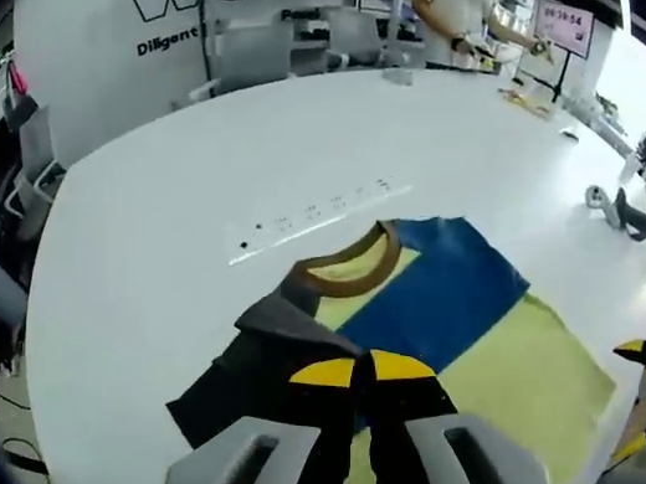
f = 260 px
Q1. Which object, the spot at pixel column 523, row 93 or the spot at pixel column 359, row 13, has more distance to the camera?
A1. spot at pixel column 359, row 13

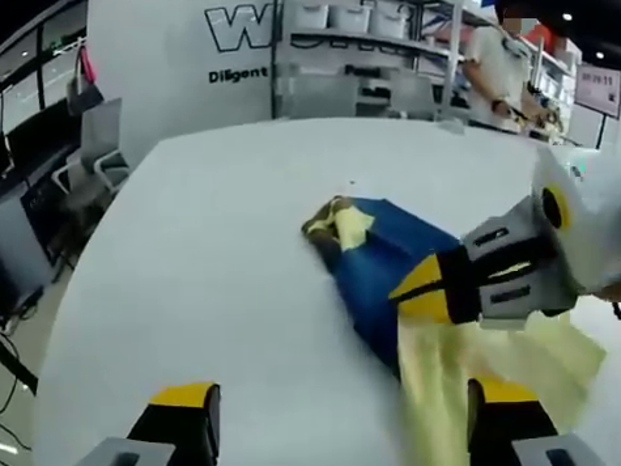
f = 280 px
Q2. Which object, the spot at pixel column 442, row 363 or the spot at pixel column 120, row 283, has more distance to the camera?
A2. spot at pixel column 120, row 283

